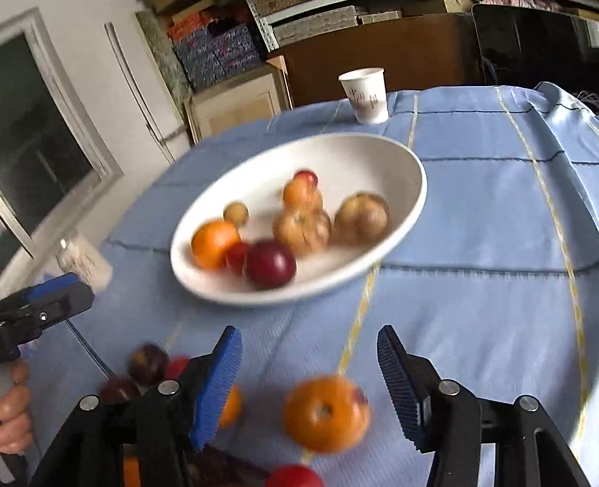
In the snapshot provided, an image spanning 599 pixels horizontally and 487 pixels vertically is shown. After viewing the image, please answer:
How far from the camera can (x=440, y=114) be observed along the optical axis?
1.274 feet

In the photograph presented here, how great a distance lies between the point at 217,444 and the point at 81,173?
150.1cm

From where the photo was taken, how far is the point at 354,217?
0.212 metres

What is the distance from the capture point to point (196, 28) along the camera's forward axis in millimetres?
1221

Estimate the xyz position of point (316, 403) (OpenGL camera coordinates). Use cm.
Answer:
(0.8, -7.7, -12.4)

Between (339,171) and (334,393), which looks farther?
(339,171)

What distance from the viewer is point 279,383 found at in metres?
0.174

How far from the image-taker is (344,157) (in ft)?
1.098

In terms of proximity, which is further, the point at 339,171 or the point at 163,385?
the point at 339,171

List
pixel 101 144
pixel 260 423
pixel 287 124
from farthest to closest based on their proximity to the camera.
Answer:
pixel 101 144
pixel 287 124
pixel 260 423

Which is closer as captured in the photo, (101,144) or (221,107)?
(101,144)

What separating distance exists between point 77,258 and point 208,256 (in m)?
0.241

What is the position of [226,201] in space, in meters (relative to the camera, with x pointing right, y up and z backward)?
(-0.092, 0.054, -0.353)

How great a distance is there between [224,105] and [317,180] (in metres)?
1.278

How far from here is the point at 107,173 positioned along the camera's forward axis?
4.056ft

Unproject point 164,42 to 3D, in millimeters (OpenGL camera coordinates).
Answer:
(-812, 1202, -1264)

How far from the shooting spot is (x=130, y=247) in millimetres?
416

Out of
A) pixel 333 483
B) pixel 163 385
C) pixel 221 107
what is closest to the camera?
pixel 163 385

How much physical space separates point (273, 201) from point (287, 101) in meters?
1.090

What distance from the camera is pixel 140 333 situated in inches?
10.15

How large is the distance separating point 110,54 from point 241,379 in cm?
168.1

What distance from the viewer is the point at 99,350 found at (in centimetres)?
26.2

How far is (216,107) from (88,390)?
147.3cm
